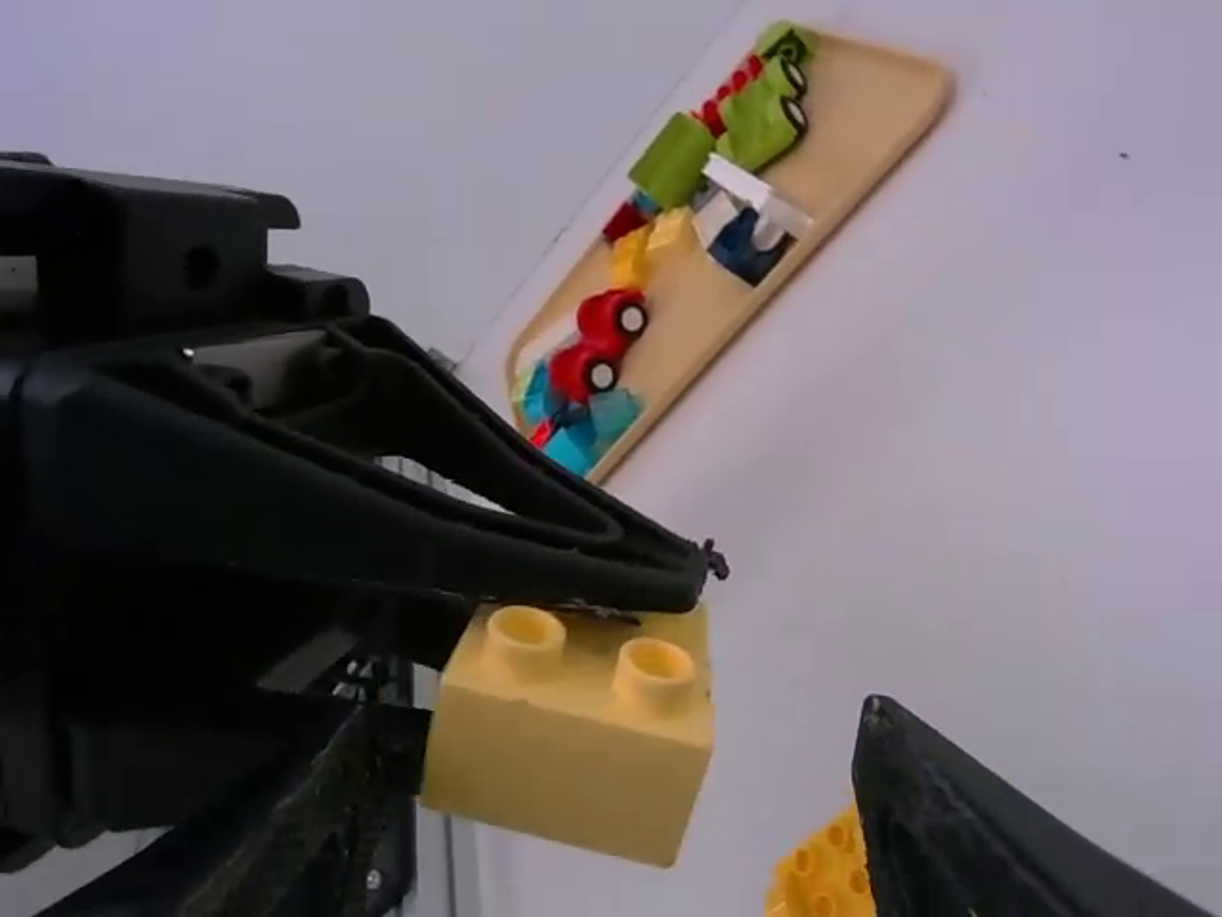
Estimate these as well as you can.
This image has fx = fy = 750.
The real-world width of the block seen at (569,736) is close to 31 mm.
